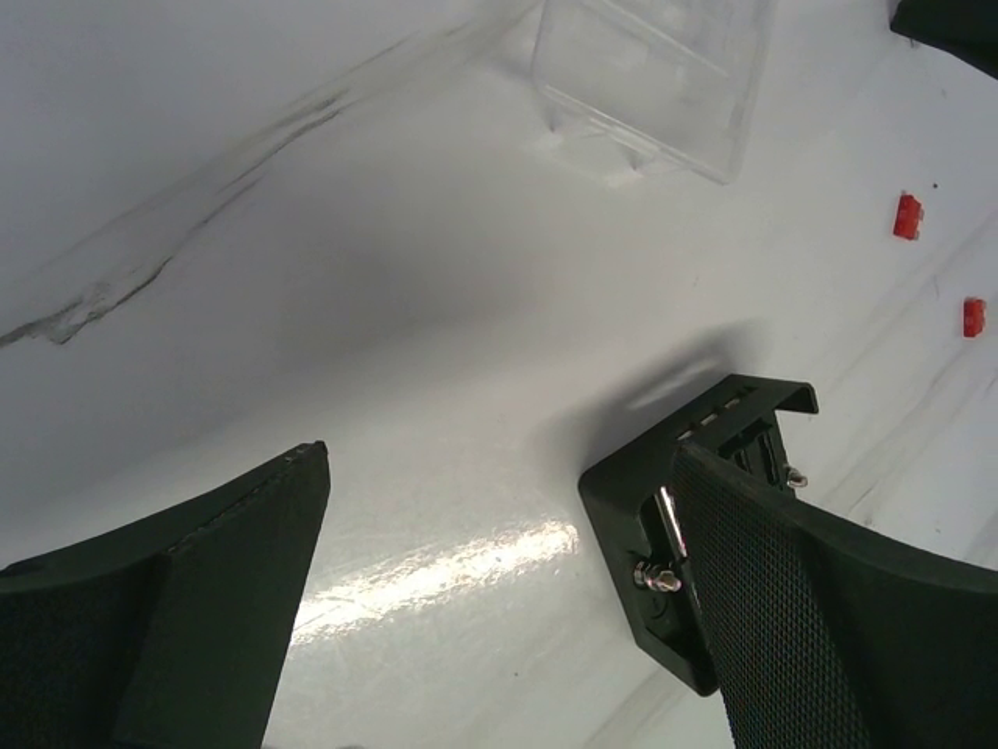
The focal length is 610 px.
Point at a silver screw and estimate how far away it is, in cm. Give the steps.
Location: (657, 578)
Endpoints: (633, 572), (680, 584)
Size in pixels = sqrt((680 - 633)**2 + (584 - 572)**2) = 49 px
Real size ~ 1.6 cm
Depth = focal length * real size / size in pixels = 610 * 1.6 / 49 = 19.9 cm
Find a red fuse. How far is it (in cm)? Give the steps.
Location: (909, 209)
Endpoints: (905, 237), (913, 197)
Size in pixels = sqrt((913 - 905)**2 + (237 - 197)**2) = 41 px
Real size ~ 1.9 cm
Depth = focal length * real size / size in pixels = 610 * 1.9 / 41 = 28.3 cm
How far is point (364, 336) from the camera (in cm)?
17.7
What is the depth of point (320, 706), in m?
0.186
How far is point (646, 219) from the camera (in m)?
0.217
